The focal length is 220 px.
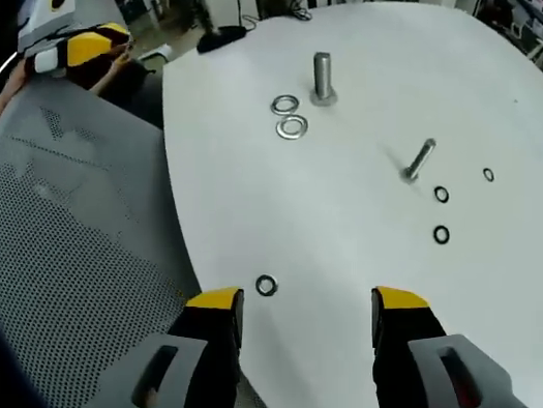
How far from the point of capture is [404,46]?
27.2 centimetres

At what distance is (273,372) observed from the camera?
151 mm

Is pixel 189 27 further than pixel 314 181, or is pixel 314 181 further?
pixel 189 27

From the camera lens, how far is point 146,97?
2.134 feet

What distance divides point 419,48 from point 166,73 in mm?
527

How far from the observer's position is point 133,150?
0.802 ft

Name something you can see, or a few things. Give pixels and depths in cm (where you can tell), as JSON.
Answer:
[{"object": "thinner bolt", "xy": [418, 161], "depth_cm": 15.7}, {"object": "white table", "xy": [365, 288], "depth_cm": 16.2}, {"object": "thick threaded stud", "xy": [322, 78], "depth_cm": 20.7}, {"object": "grey mesh chair", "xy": [65, 257]}]

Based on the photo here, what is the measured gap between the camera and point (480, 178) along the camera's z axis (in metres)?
0.164

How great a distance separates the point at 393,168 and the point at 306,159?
0.297 ft

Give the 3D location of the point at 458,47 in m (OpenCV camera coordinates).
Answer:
(0.416, -0.360, 0.258)

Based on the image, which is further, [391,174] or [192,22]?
[192,22]

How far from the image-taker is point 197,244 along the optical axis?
210 mm

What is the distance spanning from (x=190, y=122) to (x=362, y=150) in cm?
23.0

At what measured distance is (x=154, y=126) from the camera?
287 mm

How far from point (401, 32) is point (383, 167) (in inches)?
14.77

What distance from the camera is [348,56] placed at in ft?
0.908

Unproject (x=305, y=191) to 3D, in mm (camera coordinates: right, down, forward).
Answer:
(32, -12, 206)

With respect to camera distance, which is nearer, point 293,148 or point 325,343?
point 325,343
